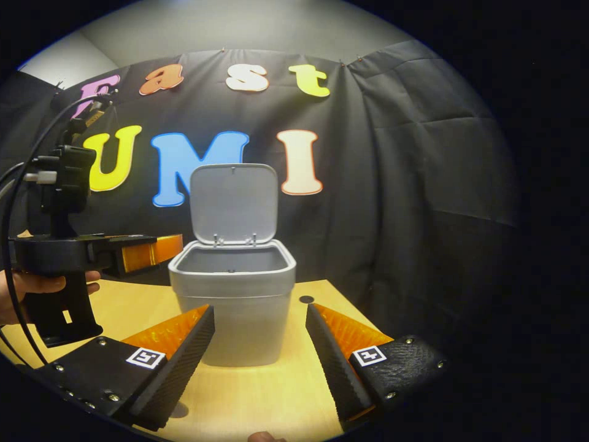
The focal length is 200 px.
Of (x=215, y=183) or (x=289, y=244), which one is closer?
(x=215, y=183)

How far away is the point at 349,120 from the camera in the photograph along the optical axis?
0.736 metres

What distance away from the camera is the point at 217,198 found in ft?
1.324

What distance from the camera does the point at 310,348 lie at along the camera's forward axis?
14.96 inches

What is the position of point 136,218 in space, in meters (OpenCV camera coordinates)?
(-0.559, -0.014, 0.535)

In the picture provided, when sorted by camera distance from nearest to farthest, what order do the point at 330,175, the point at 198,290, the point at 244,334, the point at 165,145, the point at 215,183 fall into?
the point at 198,290, the point at 244,334, the point at 215,183, the point at 165,145, the point at 330,175

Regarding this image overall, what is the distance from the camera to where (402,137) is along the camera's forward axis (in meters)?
0.659

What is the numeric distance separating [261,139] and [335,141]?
0.994ft

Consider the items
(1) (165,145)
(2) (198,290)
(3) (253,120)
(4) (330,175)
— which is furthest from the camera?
(4) (330,175)

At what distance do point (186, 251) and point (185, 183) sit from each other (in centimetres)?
35.8

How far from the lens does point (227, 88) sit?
1.906ft

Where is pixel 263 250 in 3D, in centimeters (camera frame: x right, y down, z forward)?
(-7.1, 7.9, 45.0)

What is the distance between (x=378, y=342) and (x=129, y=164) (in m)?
0.831

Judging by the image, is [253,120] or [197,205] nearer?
[197,205]

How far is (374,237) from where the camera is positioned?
83.8 cm

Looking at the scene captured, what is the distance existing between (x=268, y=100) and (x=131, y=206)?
2.290 ft

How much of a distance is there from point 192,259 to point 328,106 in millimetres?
834

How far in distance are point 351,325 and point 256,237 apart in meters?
0.370

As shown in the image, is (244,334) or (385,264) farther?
(385,264)

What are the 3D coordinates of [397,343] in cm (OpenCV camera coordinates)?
(5.7, 6.8, 7.0)

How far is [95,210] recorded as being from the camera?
45.7cm

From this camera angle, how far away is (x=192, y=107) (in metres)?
0.550

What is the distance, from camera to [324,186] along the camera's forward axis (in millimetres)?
745
